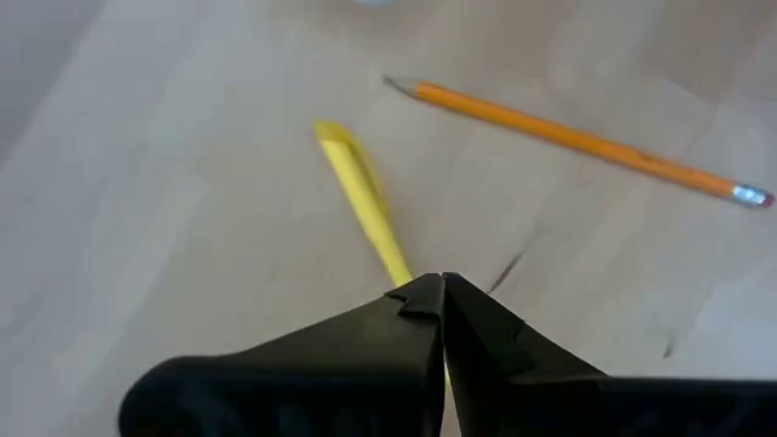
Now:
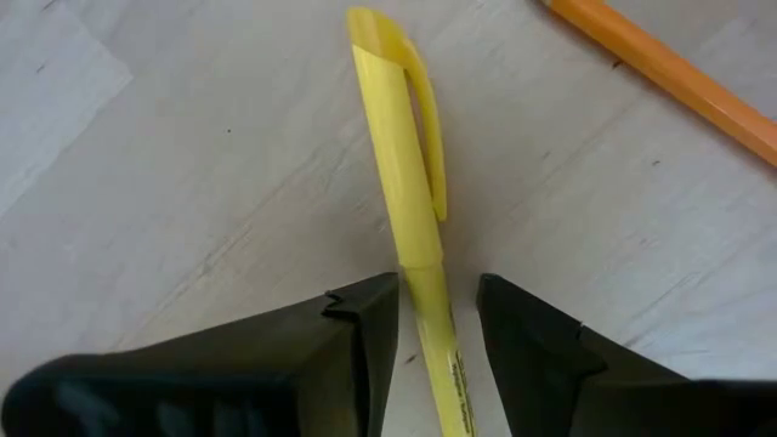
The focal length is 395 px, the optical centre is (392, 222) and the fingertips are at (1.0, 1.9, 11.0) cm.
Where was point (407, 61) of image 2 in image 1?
[347, 140]
